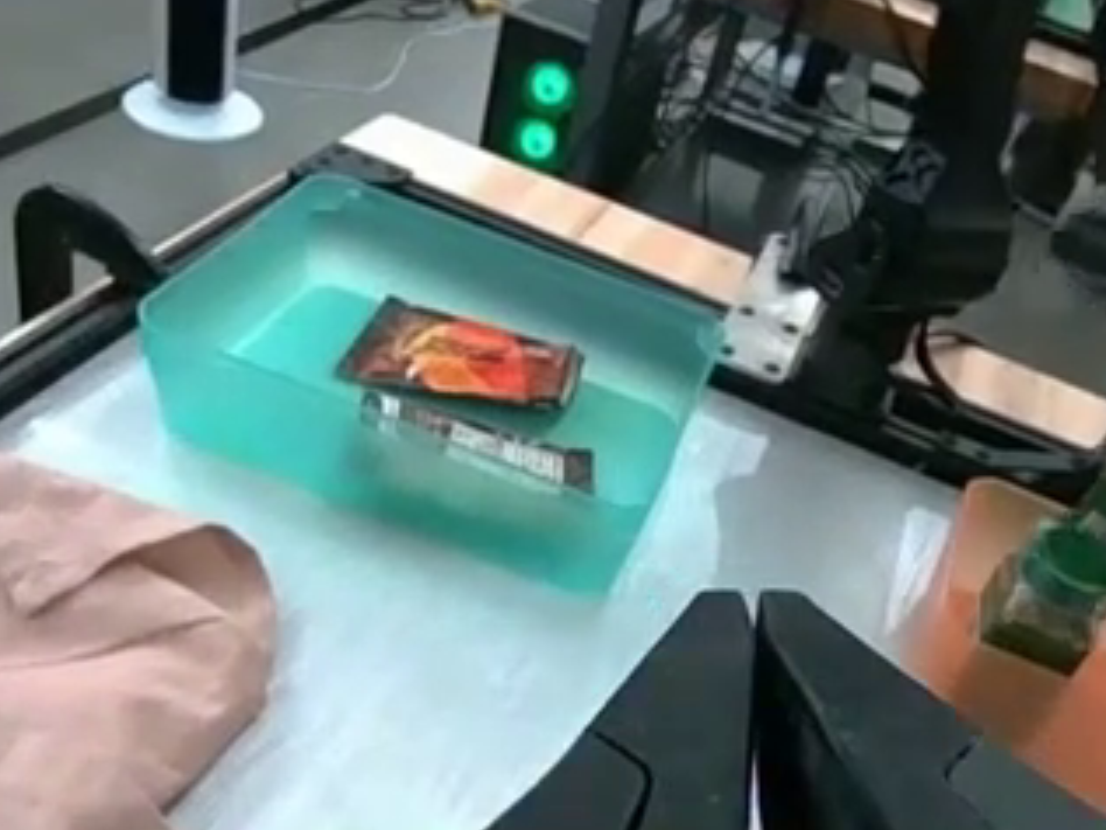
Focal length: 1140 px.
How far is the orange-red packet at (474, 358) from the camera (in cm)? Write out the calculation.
Real span: about 12.5 cm
Endpoints: (359, 338), (576, 377)
Span in the image = sqrt((576 - 359)^2 + (377 - 338)^2) = 220 px
Distance from the camera = focal length * real span / span in the image = 1140 * 12.5 / 220 = 64.8 cm
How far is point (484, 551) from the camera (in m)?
0.539
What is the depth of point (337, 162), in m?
0.772
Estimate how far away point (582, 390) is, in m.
0.659
